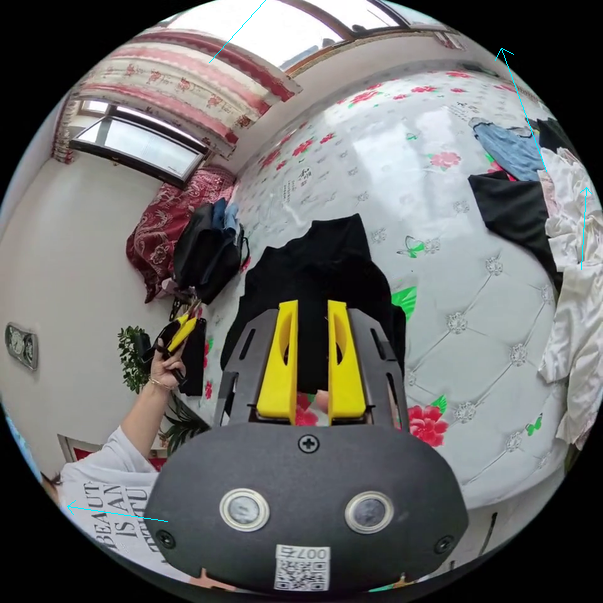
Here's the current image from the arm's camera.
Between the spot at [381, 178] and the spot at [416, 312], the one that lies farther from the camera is the spot at [381, 178].
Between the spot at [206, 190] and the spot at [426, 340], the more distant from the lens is the spot at [206, 190].
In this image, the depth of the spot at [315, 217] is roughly 541 mm.
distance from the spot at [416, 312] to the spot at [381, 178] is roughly 397 mm
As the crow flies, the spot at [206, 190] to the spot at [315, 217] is 1540 mm.
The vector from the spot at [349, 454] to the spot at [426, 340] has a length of 291 mm.
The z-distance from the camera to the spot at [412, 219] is 314 mm.
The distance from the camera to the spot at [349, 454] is 41 mm.
